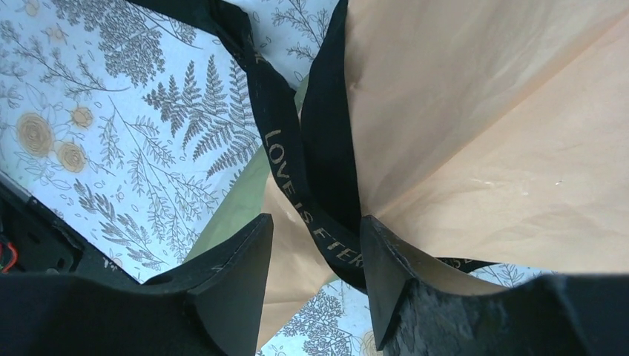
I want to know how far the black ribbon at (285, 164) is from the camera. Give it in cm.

It's 16 centimeters away.

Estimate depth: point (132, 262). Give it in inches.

That's 11 inches.

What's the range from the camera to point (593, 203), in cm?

Depth: 17 centimeters.

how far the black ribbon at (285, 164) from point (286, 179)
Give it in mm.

Approximately 8 millimeters.

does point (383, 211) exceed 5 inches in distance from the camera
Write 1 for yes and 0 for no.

1

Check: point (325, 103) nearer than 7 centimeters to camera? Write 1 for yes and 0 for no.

0

